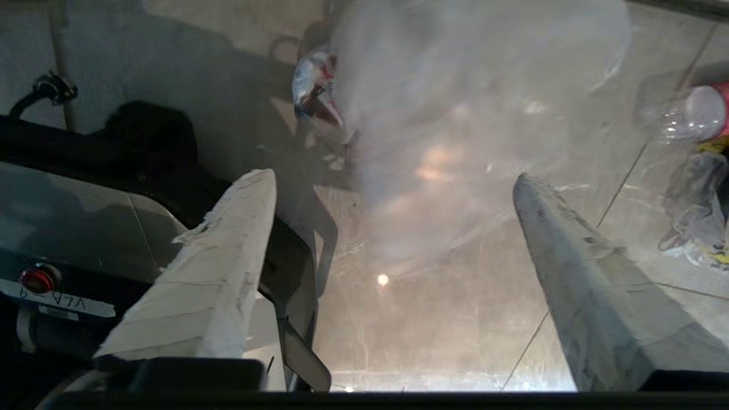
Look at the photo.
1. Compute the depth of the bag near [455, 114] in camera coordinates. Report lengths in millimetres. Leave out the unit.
489
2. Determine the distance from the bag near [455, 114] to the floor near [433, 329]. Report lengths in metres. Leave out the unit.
0.383
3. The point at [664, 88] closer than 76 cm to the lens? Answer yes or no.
Yes.
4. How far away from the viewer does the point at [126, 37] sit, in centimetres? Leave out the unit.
48.8
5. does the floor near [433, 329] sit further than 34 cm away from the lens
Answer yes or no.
Yes.
